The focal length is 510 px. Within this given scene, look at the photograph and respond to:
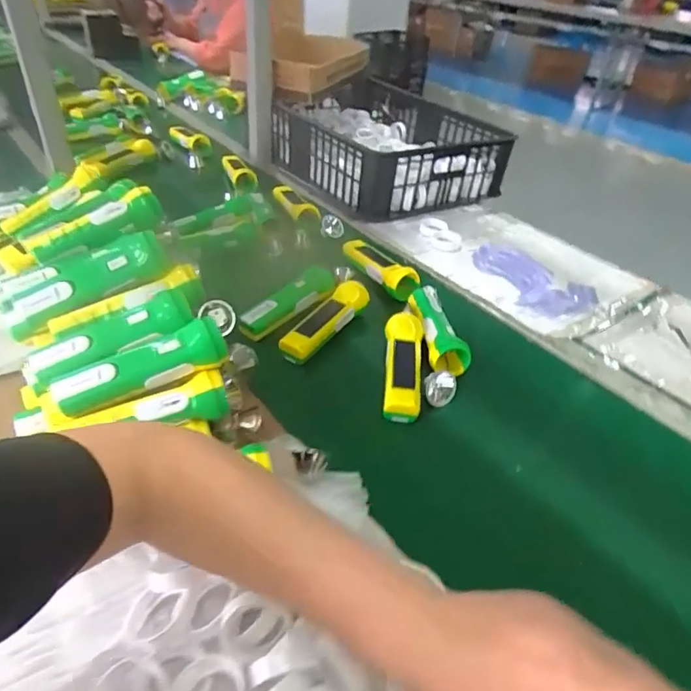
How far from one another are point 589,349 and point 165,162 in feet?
3.76

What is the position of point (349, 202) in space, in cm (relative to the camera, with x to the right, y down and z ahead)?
(0.9, -29.5, 107.5)

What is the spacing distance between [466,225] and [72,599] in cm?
92.1

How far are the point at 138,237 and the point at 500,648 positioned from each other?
1.724 feet

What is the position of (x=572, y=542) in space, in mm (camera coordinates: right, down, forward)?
(317, 274, 700)

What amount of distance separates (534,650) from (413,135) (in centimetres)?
135.5

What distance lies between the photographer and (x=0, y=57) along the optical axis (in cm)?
184.8

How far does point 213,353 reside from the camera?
19.74 inches

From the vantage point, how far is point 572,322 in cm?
79.2

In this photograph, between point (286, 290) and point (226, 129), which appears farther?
point (226, 129)

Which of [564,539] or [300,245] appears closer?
[564,539]

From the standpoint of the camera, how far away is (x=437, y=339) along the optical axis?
2.281 feet

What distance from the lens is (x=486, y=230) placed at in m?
1.03

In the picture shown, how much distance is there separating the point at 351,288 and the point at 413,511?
1.217ft

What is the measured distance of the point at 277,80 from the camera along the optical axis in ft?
3.98

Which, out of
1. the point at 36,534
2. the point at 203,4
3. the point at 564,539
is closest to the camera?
the point at 36,534

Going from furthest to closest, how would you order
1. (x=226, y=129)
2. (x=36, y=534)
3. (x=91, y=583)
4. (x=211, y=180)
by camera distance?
(x=226, y=129), (x=211, y=180), (x=91, y=583), (x=36, y=534)

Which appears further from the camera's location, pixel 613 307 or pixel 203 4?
pixel 203 4

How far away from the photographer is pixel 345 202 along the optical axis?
1088mm

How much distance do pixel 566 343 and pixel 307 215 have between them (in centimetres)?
54.1

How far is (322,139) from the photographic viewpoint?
1.09 metres

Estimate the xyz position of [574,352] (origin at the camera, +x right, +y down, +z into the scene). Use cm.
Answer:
(33.6, 1.1, 75.4)

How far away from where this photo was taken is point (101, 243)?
62.3 cm
